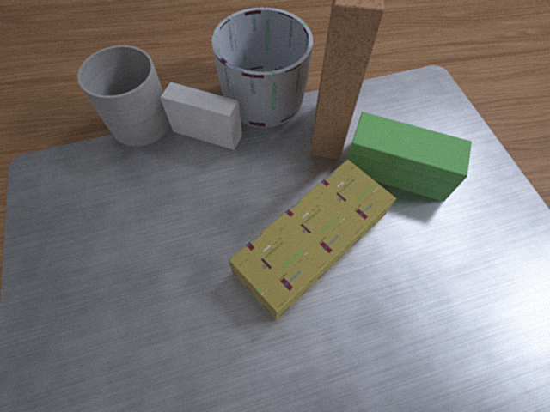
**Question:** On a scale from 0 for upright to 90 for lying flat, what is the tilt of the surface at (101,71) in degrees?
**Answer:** 0 degrees

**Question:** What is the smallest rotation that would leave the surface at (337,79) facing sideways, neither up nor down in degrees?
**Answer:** 0 degrees

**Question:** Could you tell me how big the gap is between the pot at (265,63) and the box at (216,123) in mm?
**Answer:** 13 millimeters

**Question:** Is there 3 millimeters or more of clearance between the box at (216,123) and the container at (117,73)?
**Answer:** Yes

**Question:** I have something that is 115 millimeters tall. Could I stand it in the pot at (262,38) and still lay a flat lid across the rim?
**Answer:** No

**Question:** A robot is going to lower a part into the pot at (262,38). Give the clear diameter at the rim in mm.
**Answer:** 102 millimeters

